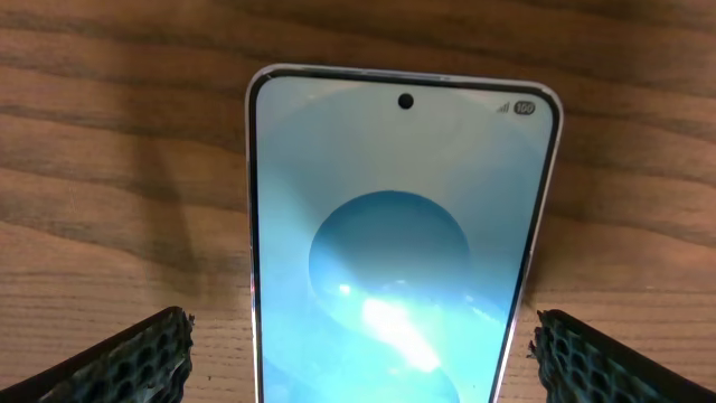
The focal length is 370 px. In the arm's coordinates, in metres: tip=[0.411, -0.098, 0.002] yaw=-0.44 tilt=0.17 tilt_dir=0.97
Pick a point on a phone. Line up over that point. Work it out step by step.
Phone: at (391, 224)
Where the gripper would land: (357, 322)
Gap right in the image ≈ 0.008 m
Gap up in the image ≈ 0.028 m
Image right, in the arm's axes = (cos(yaw), sin(yaw)) = (cos(-0.44), sin(-0.44)) = (0.905, -0.426)
Image up, in the arm's axes = (-sin(yaw), cos(yaw)) = (0.426, 0.905)
Move = gap right * image right + gap up * image up = 0.008 * (0.905, -0.426) + 0.028 * (0.426, 0.905) = (0.019, 0.022) m
Target = tip + move = (0.411, -0.098) + (0.019, 0.022) = (0.430, -0.076) m
Distance to move = sqrt(0.019^2 + 0.022^2) = 0.029 m
Lined up to begin with (within 0.02 m)? 0.029 >= 0.02, so no
